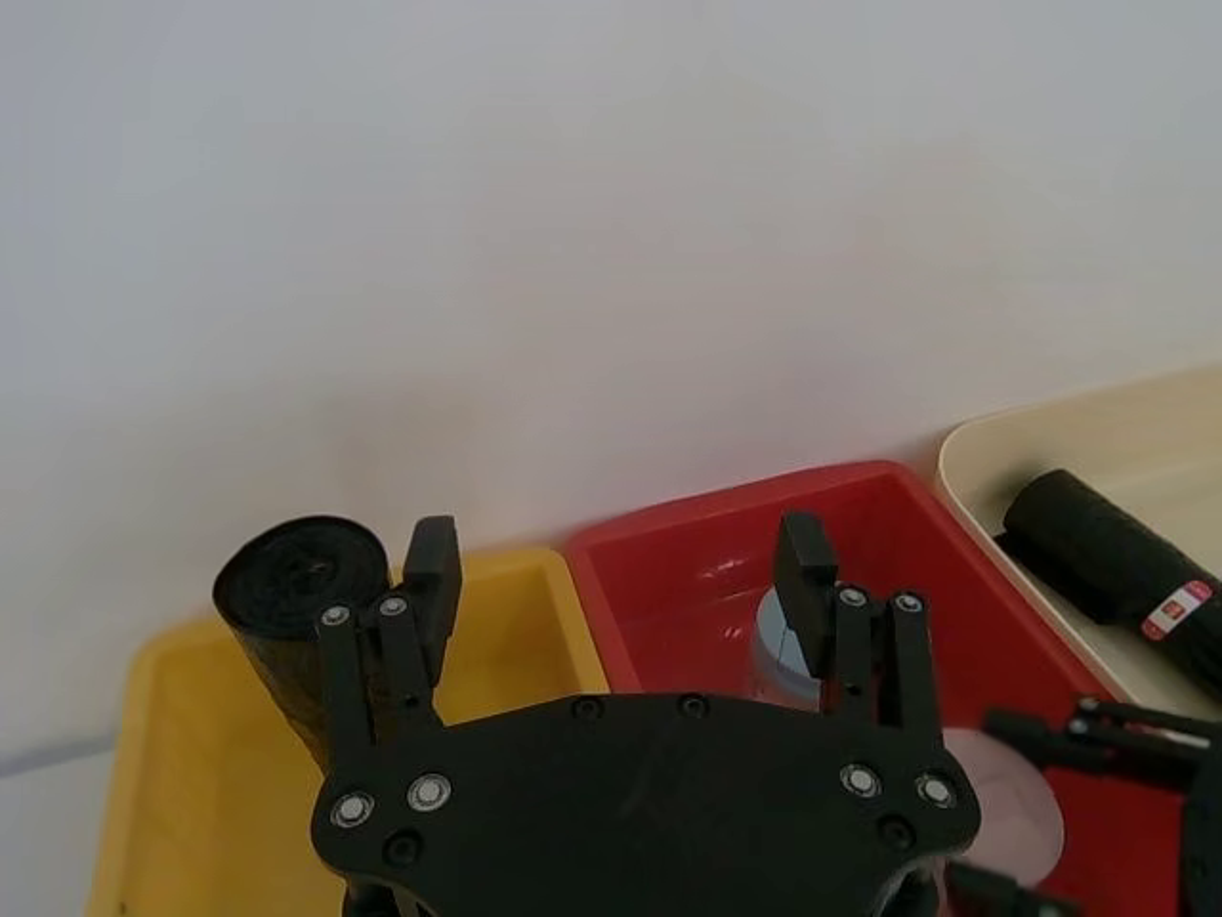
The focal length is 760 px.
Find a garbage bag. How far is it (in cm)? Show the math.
Position in the image: (1112, 562)
Edges: (1100, 623), (1160, 537)
Span in pixels = √((1160 − 1100)² + (623 − 537)²) = 105 px
True span ≈ 5.3 cm
Depth = focal length × true span / span in pixels = 760 × 5.3 / 105 = 38.4 cm
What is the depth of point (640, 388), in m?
0.32
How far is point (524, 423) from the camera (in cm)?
31.2
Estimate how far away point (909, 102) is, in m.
0.27
